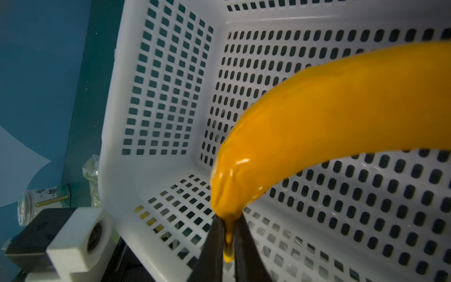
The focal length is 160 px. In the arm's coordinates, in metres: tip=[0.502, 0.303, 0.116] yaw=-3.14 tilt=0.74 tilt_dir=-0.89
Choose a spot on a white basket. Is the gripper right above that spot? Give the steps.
White basket: at (353, 220)
Going straight down, the gripper lands at: (267, 191)
Error right in the picture ≈ 0.075 m
Error up in the picture ≈ -0.014 m
Picture right, in the arm's axes = (cos(yaw), sin(yaw)) = (cos(-3.14), sin(-3.14)) = (-1.000, -0.002)
Picture up, in the arm's axes = (-sin(yaw), cos(yaw)) = (0.002, -1.000)
Move = error right × picture right + error up × picture up = 0.075 × (-1.000, -0.002) + (-0.014) × (0.002, -1.000) = (-0.075, 0.014) m
New position = tip + move = (0.502, 0.303) + (-0.075, 0.014) = (0.427, 0.317) m
Length of the move = √((-0.075)² + 0.014²) = 0.076 m
Lined up (within 0.02 m)? 0.076 ≥ 0.02, so no
